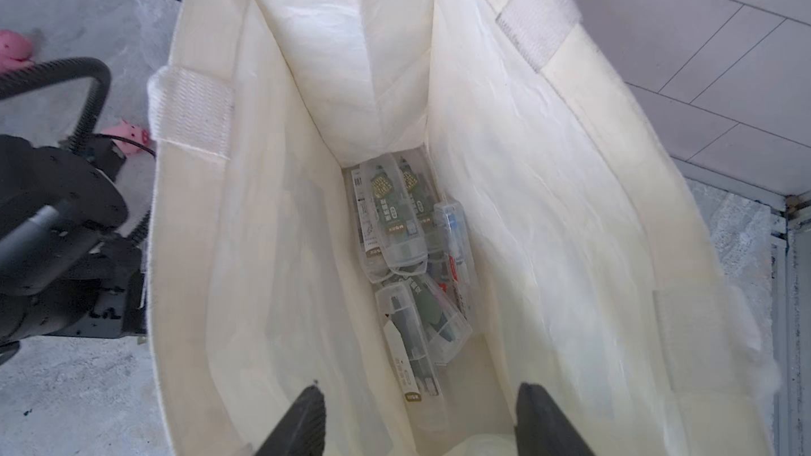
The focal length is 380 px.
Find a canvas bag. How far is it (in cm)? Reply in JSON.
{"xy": [399, 38], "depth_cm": 27.7}
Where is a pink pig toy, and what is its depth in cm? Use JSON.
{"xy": [7, 55], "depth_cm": 48.1}
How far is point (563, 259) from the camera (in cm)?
24.7
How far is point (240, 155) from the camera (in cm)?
20.0
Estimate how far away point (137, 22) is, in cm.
53.9
